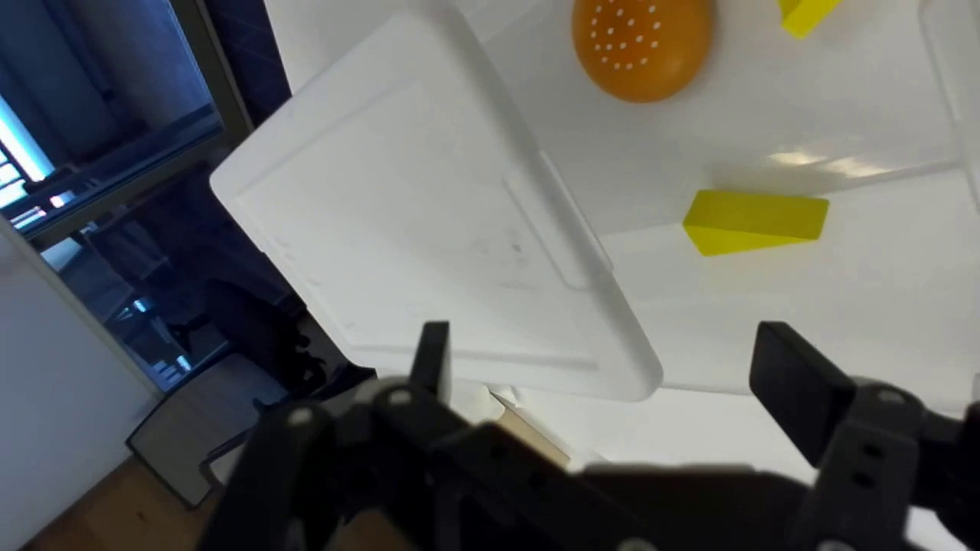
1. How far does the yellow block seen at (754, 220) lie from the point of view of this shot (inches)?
11.8 in
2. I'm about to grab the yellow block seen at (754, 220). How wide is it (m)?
0.032 m
